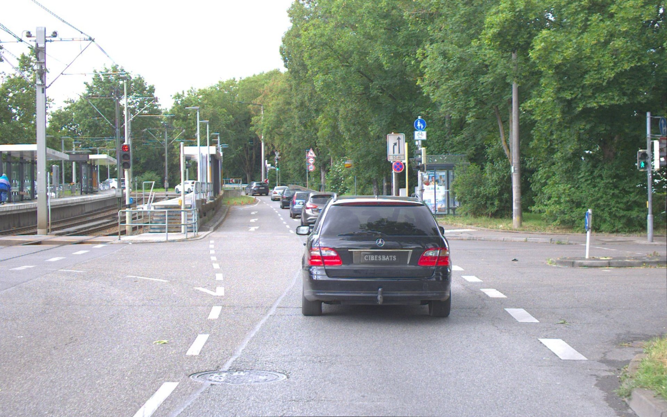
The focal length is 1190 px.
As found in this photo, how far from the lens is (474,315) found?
15.0m

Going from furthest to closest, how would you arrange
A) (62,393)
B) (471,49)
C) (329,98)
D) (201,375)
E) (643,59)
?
(329,98), (471,49), (643,59), (201,375), (62,393)

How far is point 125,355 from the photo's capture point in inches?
436

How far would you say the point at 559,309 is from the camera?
51.8 feet

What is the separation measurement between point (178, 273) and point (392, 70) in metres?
39.9

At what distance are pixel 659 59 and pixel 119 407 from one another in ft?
96.1

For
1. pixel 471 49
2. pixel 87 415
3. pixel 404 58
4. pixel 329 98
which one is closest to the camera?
pixel 87 415

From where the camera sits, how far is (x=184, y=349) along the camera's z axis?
11.5 m

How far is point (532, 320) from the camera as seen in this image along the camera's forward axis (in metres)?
14.5

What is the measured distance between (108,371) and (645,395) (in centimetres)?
450

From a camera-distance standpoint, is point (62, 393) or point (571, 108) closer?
point (62, 393)

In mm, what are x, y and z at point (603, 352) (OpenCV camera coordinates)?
(2723, 1465, 11880)

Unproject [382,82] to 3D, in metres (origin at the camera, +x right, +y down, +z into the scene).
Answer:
(2.61, -6.15, 60.42)

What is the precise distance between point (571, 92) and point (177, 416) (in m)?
29.5

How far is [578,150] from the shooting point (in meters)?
38.4

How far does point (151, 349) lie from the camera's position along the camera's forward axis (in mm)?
11529

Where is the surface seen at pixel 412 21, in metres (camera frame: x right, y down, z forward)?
(3.87, -8.61, 56.49)

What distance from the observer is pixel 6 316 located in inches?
563

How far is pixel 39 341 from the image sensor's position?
1211 centimetres

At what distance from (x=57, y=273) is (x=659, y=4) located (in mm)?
22283

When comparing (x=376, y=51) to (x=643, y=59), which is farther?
(x=376, y=51)

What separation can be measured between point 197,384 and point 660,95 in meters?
28.3

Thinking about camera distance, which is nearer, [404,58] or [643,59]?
[643,59]
